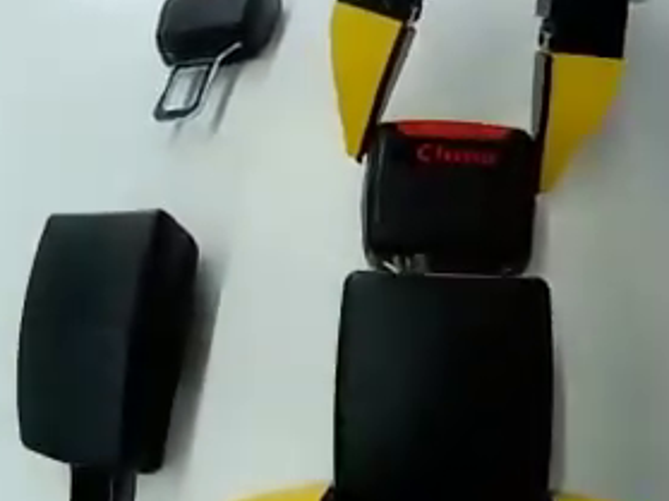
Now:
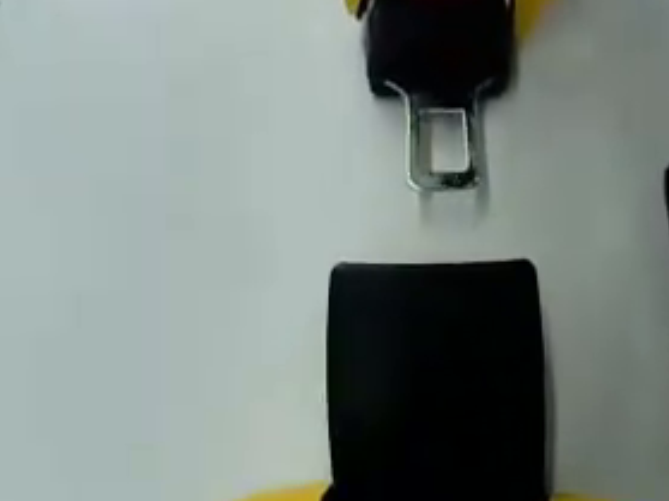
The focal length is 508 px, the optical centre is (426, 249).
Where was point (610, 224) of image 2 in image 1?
[306, 202]
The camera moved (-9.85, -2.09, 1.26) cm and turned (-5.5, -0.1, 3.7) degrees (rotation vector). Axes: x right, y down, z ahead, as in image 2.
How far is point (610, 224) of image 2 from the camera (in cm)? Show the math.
In image 1: (306, 202)
Lens distortion: too large to triangulate
Depth by eye ≈ 15.1 cm
